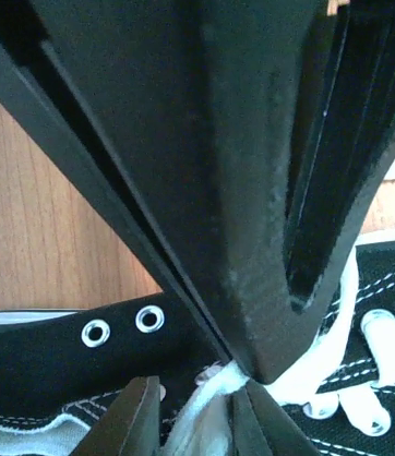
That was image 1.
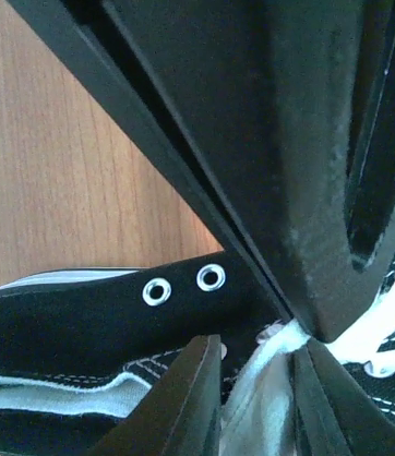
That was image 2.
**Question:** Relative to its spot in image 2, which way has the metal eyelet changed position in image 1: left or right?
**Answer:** left

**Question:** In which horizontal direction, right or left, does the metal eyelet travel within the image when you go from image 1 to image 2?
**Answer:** right

